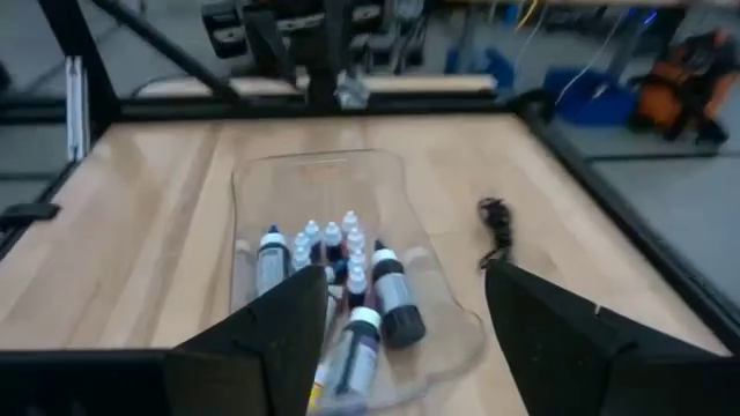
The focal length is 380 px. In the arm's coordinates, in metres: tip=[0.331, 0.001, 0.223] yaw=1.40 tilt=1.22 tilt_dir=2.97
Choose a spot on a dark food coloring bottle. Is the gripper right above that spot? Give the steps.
Dark food coloring bottle: pixel (405, 329)
Spot straight below the gripper: below the image
Gap right in the image ≈ 0.020 m
Gap up in the image ≈ 0.097 m
Image right, in the arm's axes = (cos(yaw), sin(yaw)) = (cos(1.40), sin(1.40)) = (0.170, 0.985)
Image up, in the arm's axes = (-sin(yaw), cos(yaw)) = (-0.985, 0.170)
Move = gap right × image right + gap up × image up = 0.020 × (0.170, 0.985) + 0.097 × (-0.985, 0.170) = (-0.092, 0.036) m
Target = tip + move = (0.331, 0.001) + (-0.092, 0.036) = (0.239, 0.037) m
Distance to move = √((-0.092)² + 0.036²) = 0.099 m
Lined up (within 0.02 m)? 0.099 ≥ 0.02, so no
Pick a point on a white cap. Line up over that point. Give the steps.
White cap: pixel (332, 232)
Spot straight below the gripper: below the image
Gap right in the image ≈ -0.049 m
Gap up in the image ≈ 0.207 m
Image right, in the arm's axes = (cos(yaw), sin(yaw)) = (cos(1.40), sin(1.40)) = (0.170, 0.985)
Image up, in the arm's axes = (-sin(yaw), cos(yaw)) = (-0.985, 0.170)
Move = gap right × image right + gap up × image up = -0.049 × (0.170, 0.985) + 0.207 × (-0.985, 0.170) = (-0.212, -0.013) m
Target = tip + move = (0.331, 0.001) + (-0.212, -0.013) = (0.119, -0.012) m
Distance to move = √((-0.212)² + (-0.013)²) = 0.212 m
Lined up before moving (within 0.02 m)? 0.212 ≥ 0.02, so no
